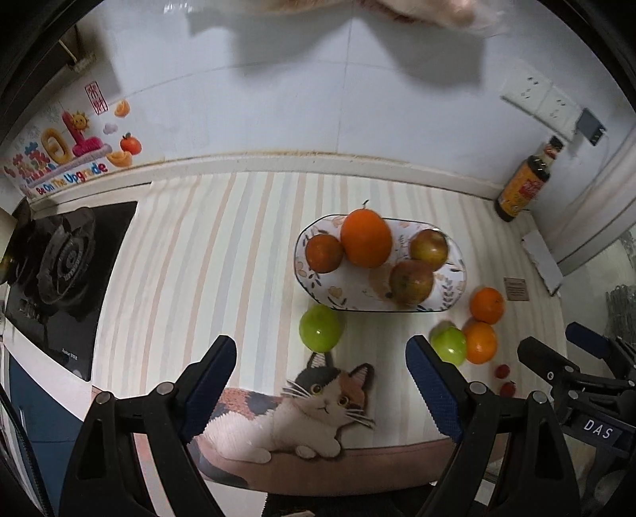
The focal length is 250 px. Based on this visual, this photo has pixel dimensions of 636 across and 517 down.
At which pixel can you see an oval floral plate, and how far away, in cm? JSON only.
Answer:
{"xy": [453, 294], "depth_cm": 34.1}

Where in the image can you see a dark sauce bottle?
(525, 183)

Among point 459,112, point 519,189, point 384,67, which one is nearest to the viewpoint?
point 384,67

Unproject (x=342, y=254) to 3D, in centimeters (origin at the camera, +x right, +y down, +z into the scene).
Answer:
(3.1, -2.2, 33.8)

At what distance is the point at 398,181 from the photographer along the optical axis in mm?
465

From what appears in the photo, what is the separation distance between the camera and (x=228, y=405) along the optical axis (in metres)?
0.284

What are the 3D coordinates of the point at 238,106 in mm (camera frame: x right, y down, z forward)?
(-136, -274, 326)

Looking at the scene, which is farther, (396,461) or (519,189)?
(519,189)

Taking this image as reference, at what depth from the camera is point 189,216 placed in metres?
0.410

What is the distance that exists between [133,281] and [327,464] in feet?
1.436

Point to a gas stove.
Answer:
[64, 263]

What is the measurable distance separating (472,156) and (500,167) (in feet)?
0.284

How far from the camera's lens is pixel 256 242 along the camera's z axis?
0.392m

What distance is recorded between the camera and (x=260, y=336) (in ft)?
1.081

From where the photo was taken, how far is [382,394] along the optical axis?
0.300 m

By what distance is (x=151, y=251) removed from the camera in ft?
1.237

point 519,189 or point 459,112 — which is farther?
point 519,189

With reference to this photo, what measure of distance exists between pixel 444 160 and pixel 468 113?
121mm

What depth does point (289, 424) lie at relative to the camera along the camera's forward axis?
27.9 centimetres

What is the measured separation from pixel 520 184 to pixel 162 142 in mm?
745
